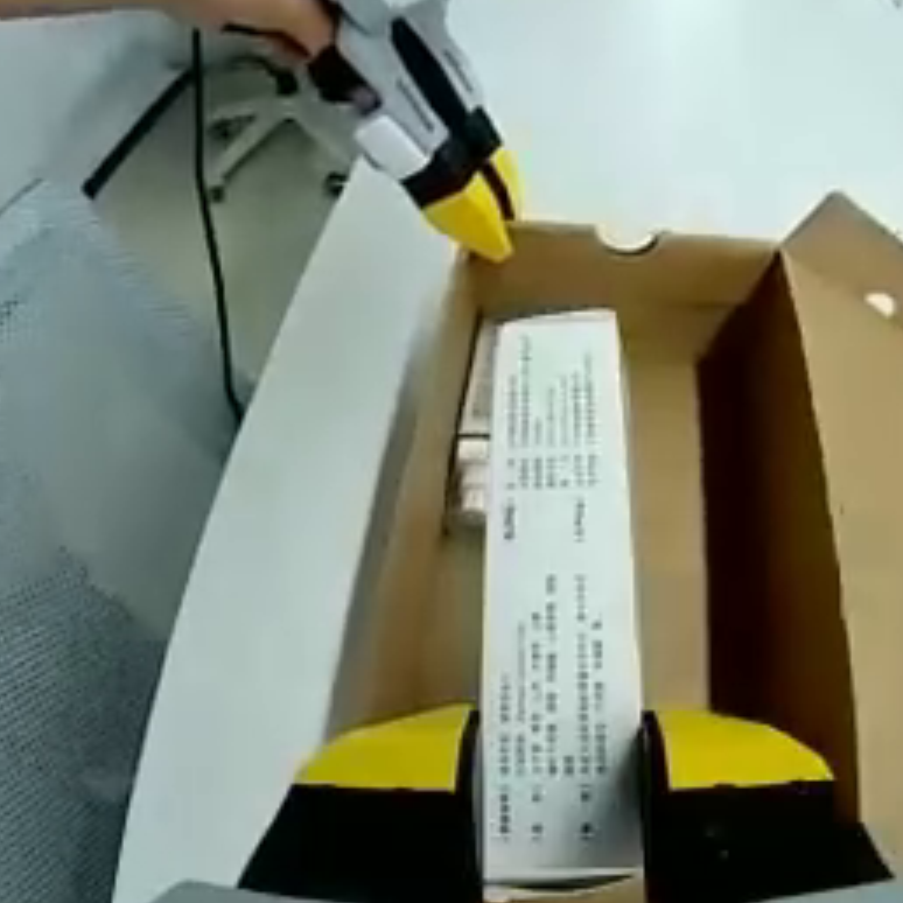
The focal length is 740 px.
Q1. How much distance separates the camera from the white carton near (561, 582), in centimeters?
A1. 12.4 centimeters

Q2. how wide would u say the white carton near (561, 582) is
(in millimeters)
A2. 26 millimeters

